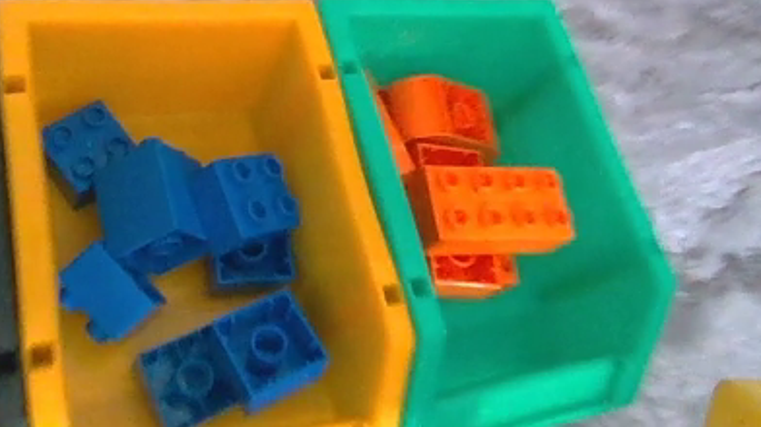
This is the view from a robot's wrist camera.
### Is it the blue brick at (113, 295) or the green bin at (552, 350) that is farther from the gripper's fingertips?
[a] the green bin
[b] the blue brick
a

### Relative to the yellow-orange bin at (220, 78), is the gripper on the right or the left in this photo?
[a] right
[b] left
a

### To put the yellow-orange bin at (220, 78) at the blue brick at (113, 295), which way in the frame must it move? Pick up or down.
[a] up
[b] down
b

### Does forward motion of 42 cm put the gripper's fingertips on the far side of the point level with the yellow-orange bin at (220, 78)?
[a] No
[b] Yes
b

